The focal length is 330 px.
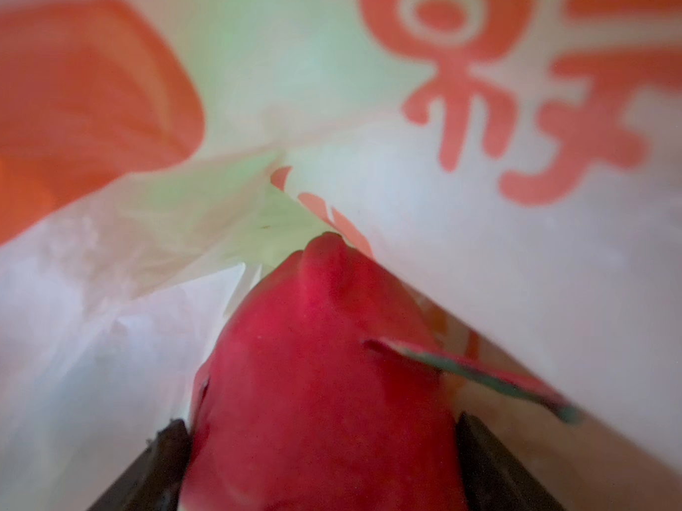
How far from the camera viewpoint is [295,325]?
0.084 meters

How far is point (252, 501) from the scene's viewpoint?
0.067 metres

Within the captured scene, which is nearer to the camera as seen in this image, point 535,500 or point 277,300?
point 535,500

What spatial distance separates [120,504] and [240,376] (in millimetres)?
31

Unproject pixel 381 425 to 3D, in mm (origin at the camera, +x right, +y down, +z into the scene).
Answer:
(9, 35, 77)

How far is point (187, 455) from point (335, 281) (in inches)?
2.23

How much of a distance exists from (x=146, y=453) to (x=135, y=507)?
0.48 inches

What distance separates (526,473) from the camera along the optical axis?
7.4cm

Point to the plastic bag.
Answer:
(530, 264)

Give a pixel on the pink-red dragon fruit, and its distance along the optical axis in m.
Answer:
(312, 367), 0.079 m

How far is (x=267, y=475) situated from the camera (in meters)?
0.069

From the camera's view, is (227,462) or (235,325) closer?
(227,462)

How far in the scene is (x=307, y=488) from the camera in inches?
2.69

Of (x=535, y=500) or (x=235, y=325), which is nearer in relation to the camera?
(x=535, y=500)

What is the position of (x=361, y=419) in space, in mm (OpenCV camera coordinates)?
(4, 34, 76)

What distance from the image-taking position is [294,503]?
67 mm

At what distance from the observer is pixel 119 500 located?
0.213ft

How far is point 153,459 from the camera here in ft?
0.249
